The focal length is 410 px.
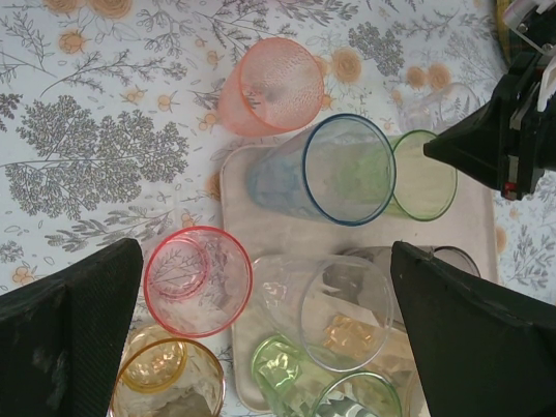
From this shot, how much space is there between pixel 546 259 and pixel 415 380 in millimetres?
425

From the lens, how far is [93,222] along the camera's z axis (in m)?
0.353

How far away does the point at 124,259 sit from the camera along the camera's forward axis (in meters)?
0.130

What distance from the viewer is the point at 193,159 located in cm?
39.2

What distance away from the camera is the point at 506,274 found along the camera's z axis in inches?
23.04

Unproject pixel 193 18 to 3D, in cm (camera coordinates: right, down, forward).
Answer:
(-8.4, -18.9, 39.3)

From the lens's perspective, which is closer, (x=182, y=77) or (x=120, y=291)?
(x=120, y=291)

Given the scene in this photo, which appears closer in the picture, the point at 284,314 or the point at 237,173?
the point at 284,314

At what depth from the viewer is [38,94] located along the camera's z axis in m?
0.334

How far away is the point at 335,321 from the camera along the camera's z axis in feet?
1.067

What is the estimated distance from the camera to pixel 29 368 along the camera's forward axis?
78 mm

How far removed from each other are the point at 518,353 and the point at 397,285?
68mm

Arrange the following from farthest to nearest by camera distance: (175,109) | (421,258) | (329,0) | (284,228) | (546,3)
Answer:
(329,0) → (284,228) → (175,109) → (546,3) → (421,258)

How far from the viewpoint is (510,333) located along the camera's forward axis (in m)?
0.078

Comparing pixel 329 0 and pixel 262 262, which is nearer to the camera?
pixel 262 262

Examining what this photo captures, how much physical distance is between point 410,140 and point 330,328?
0.191 meters

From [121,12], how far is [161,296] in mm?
266

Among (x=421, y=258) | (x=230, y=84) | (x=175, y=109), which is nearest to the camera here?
(x=421, y=258)

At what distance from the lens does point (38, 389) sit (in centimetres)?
8.2

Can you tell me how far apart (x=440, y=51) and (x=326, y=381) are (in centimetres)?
44.8

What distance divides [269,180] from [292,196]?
4.3cm

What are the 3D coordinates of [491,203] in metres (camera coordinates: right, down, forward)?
(0.290, -0.007, 0.561)

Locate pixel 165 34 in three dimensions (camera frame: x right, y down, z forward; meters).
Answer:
(-0.109, -0.168, 0.381)
